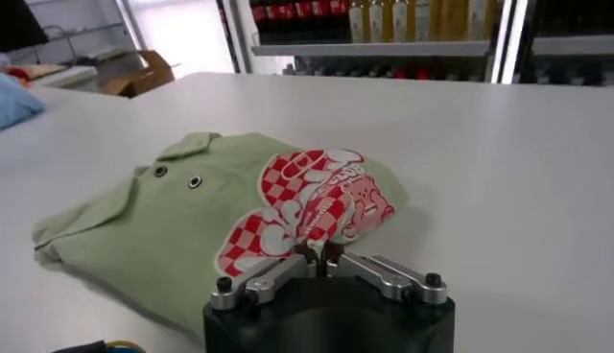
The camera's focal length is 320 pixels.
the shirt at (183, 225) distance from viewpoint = 30.0 centimetres
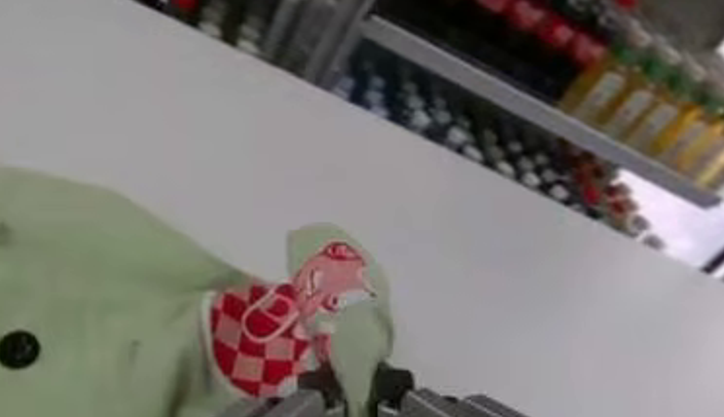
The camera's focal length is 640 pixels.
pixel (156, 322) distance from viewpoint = 28.4 centimetres
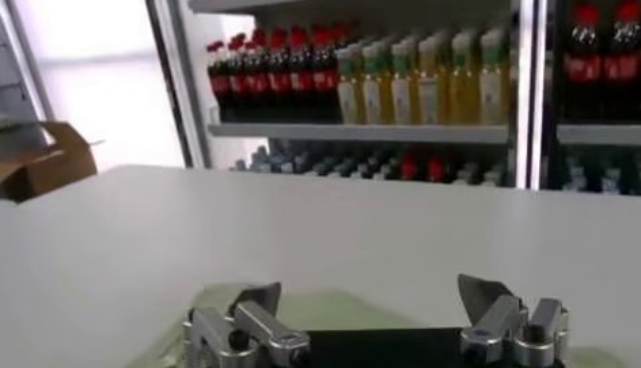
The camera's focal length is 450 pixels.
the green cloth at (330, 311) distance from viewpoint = 37.0 centimetres
